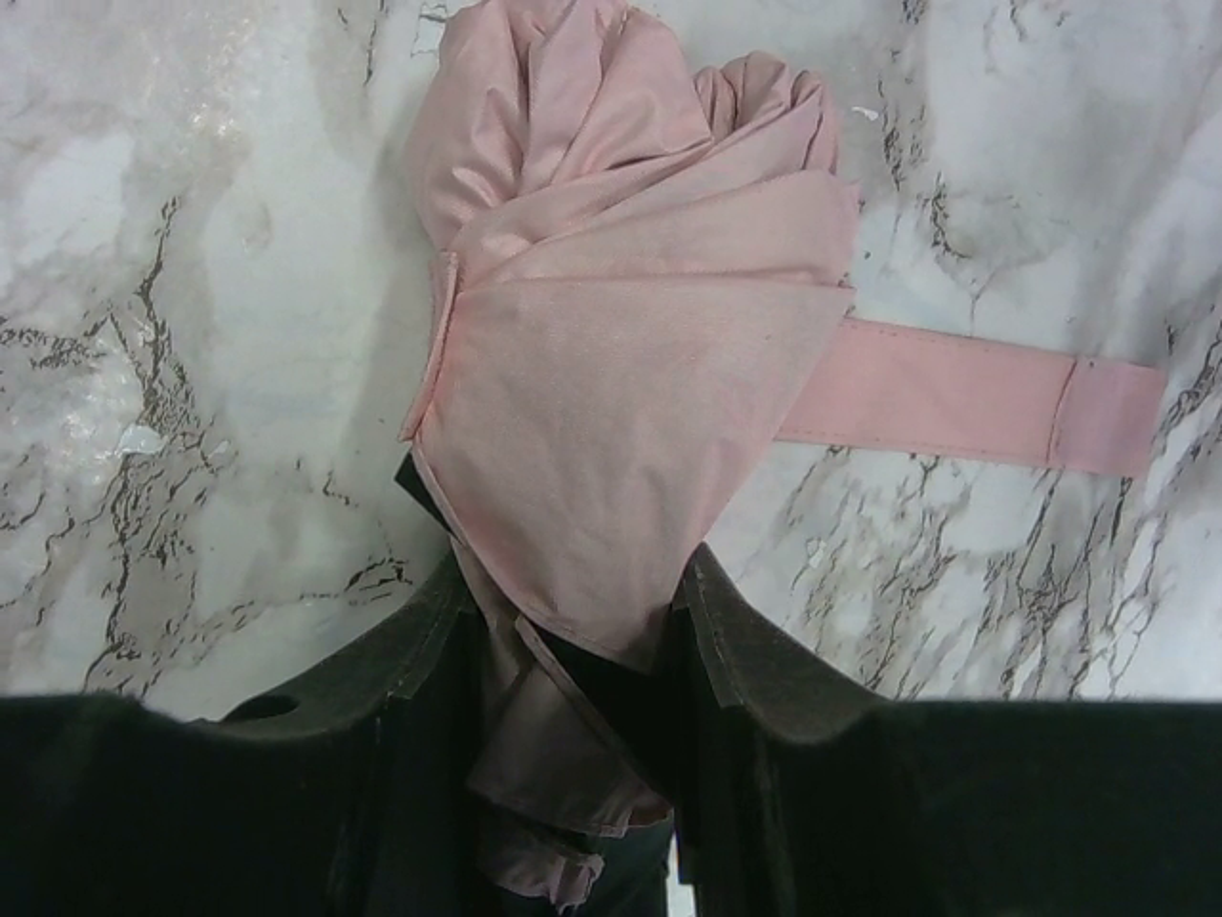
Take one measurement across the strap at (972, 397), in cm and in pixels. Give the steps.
Real size ≈ 3.0 cm
Edge pixels: (966, 457), (979, 339)
Apparent size = √((979 − 966)² + (457 − 339)²) = 119 px
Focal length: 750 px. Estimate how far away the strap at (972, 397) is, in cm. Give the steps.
Depth = focal length × real size ÷ apparent size = 750 × 3.0 ÷ 119 = 18.9 cm
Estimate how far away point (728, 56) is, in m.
0.157
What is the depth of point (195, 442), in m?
0.142
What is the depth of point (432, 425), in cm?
11.2
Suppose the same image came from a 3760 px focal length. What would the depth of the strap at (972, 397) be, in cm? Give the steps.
Depth = focal length × real size ÷ apparent size = 3760 × 3.0 ÷ 119 = 94.8 cm
